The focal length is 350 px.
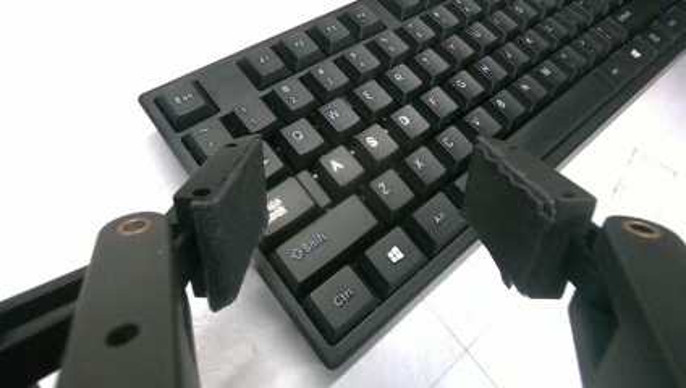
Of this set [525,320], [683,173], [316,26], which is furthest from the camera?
[683,173]

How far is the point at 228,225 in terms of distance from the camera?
80mm

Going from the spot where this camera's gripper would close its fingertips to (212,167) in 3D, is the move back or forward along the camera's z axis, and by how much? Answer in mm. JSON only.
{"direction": "back", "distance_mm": 21}

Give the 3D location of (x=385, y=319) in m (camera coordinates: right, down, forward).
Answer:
(0.014, 0.042, 0.118)

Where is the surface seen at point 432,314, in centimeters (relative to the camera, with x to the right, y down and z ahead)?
(3.4, 4.6, 13.5)

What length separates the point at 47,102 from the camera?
0.149 metres

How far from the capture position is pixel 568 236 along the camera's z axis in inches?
2.89

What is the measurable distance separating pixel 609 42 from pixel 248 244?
0.222m

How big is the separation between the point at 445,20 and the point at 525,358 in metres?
0.159

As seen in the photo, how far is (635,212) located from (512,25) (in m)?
0.113

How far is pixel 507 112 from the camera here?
159mm

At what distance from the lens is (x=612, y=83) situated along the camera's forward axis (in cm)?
18.1

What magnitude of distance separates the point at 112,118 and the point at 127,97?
0.040 ft

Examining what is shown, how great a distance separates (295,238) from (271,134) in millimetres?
46

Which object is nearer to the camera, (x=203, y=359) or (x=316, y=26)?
(x=203, y=359)

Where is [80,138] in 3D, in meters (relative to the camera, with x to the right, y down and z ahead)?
(-0.109, -0.023, 0.145)

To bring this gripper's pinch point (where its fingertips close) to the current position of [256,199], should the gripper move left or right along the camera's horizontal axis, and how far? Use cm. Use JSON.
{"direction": "left", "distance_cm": 2.9}

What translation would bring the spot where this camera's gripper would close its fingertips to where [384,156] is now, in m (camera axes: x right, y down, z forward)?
(0.011, -0.010, 0.031)

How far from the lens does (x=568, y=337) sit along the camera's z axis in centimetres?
13.8

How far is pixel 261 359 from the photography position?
11.9cm

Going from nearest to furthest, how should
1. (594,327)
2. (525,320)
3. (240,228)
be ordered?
(594,327) < (240,228) < (525,320)

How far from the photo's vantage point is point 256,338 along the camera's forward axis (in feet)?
0.401

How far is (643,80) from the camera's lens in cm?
19.2

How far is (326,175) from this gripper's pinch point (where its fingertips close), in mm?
29
